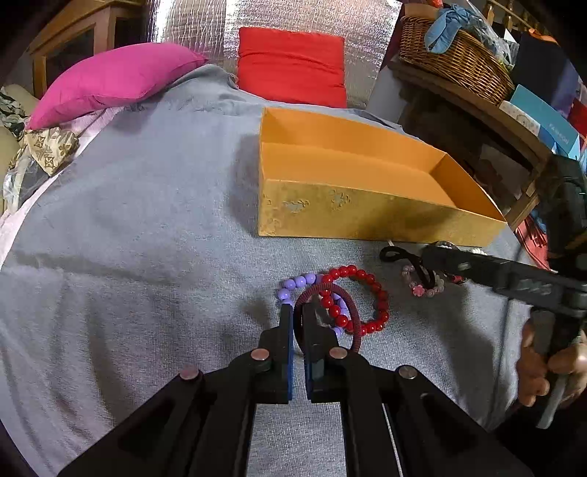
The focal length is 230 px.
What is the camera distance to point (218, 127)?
350 millimetres

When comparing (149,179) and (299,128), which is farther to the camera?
(299,128)

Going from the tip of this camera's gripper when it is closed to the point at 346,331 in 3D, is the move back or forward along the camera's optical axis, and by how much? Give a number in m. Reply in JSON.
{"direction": "forward", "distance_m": 0.030}

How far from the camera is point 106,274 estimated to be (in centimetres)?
14.9

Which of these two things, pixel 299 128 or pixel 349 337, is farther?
pixel 299 128

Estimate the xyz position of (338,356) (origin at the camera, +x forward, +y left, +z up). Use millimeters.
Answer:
(77, -17, -39)

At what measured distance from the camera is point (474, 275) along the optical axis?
118mm

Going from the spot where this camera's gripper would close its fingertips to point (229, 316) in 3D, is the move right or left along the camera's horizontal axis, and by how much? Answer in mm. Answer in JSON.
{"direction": "left", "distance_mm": 47}

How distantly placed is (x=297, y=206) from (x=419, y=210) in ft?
0.402

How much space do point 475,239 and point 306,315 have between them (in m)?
0.299

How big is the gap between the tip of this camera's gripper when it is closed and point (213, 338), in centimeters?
6.3

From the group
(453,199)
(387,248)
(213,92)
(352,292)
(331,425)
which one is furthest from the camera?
(213,92)

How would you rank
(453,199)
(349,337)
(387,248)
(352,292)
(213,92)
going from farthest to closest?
1. (213,92)
2. (453,199)
3. (387,248)
4. (352,292)
5. (349,337)

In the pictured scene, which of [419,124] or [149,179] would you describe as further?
[419,124]

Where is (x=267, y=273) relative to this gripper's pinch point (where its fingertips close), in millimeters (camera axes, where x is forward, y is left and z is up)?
(56, 21, 16)

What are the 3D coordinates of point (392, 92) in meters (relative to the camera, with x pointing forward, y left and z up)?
(0.818, -0.488, 0.779)

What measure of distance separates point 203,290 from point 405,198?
0.189 meters

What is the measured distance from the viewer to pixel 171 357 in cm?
12.8

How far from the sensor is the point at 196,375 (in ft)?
0.211

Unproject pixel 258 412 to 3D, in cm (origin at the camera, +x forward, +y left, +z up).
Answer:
(11.8, 2.3, -10.5)

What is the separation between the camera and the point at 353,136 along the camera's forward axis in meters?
0.321

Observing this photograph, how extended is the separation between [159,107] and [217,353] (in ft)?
1.602

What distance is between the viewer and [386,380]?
69 mm

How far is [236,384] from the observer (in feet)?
0.206

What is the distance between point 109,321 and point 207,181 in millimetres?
191

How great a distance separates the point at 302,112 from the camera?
0.284 metres

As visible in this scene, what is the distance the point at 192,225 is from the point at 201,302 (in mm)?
84
